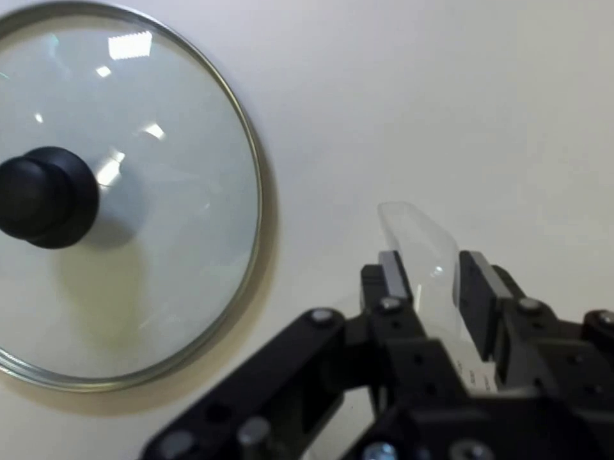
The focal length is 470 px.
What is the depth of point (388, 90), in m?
0.288
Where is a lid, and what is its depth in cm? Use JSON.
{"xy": [88, 151], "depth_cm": 30.6}
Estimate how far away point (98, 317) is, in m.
0.313
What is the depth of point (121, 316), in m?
0.312
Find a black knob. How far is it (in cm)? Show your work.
Pixel: (43, 187)
Endpoints: (26, 240), (60, 148)
Size in pixels = sqrt((60 - 26)**2 + (240 - 148)**2) = 98 px
True size ~ 5.6 cm
Distance = focal length * true size / size in pixels = 470 * 5.6 / 98 = 26.9 cm
